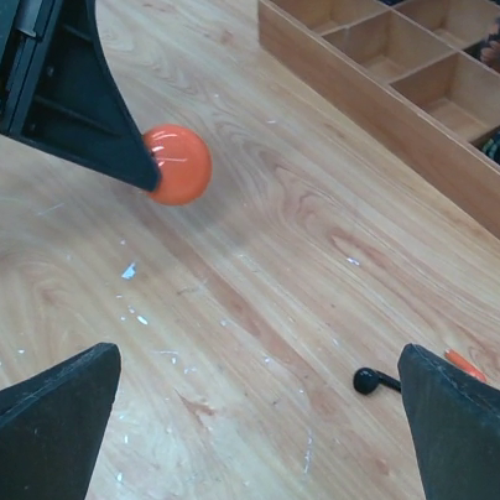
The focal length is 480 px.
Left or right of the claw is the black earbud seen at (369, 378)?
right

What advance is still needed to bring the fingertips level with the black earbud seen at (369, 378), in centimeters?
6.7

